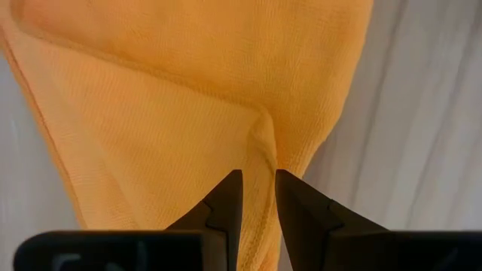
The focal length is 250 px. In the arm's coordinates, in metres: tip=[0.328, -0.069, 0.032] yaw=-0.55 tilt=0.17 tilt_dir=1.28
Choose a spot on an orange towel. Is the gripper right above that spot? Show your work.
Orange towel: at (262, 143)
Where the gripper would land: (260, 160)
Error right in the picture ≈ 0.000 m
Error up in the picture ≈ 0.009 m
Picture right, in the arm's axes = (cos(yaw), sin(yaw)) = (cos(-0.55), sin(-0.55)) = (0.853, -0.523)
Picture up, in the arm's axes = (-sin(yaw), cos(yaw)) = (0.523, 0.853)
Move = error right × picture right + error up × picture up = 0.000 × (0.853, -0.523) + 0.009 × (0.523, 0.853) = (0.005, 0.008) m
New position = tip + move = (0.328, -0.069) + (0.005, 0.008) = (0.333, -0.061) m
Distance to move = √(0.005² + 0.008²) = 0.009 m
Lined up (within 0.02 m)? 0.009 < 0.02, so yes
